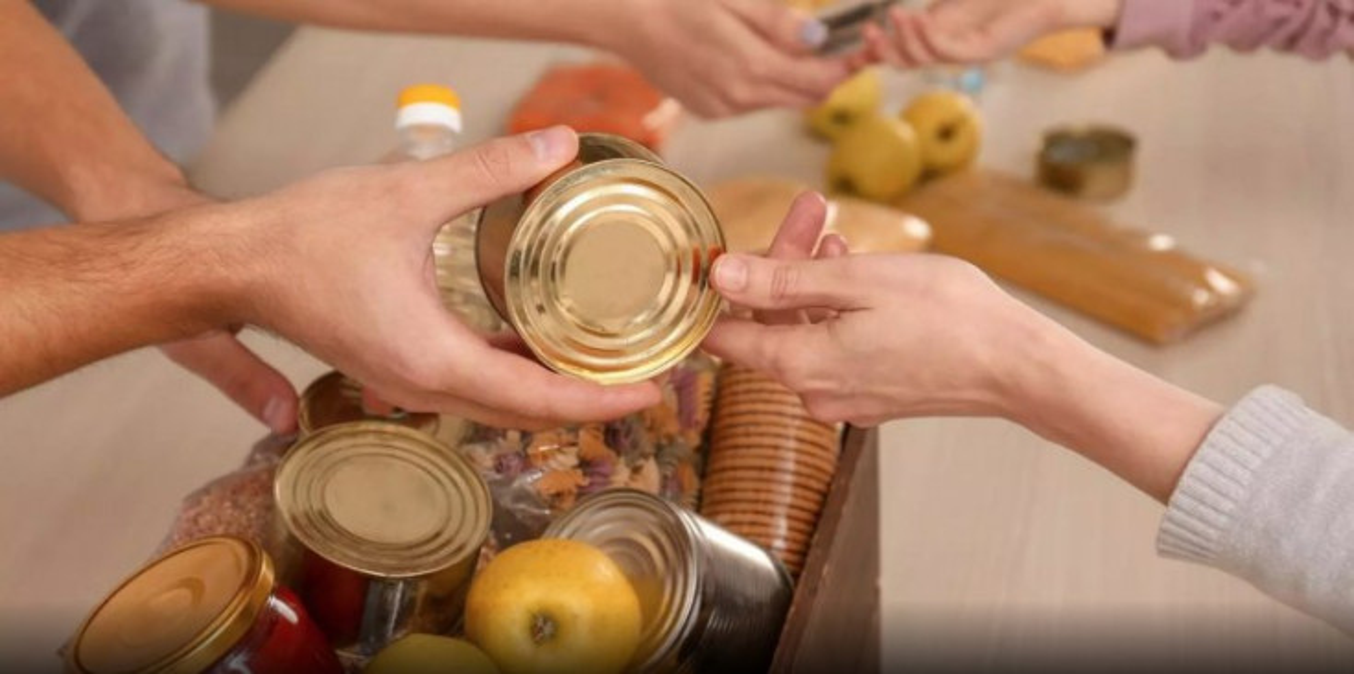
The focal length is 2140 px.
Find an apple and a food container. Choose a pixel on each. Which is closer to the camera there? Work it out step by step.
Apple: pixel (875, 159), depth ≈ 140.7 cm
Food container: pixel (605, 264), depth ≈ 92.4 cm
Comparison: 92.4 < 140.7
Answer: food container
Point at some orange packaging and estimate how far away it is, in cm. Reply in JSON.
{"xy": [597, 104], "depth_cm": 147.8}
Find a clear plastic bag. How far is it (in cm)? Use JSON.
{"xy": [597, 457], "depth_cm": 103.5}
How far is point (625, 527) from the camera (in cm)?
96.2
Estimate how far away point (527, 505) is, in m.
1.01
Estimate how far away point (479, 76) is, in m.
1.58
